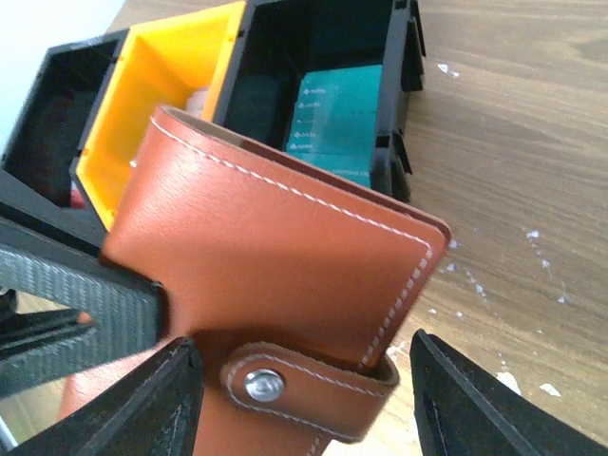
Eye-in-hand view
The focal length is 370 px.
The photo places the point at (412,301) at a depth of 0.09 m.
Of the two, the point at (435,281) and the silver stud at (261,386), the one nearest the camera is the silver stud at (261,386).
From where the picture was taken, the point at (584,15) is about 0.25 m away.
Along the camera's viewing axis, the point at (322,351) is 0.09 m out.
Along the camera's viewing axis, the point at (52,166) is 0.38 m out.
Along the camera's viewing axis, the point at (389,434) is 0.22 m out.
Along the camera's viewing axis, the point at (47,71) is 0.37 m out.
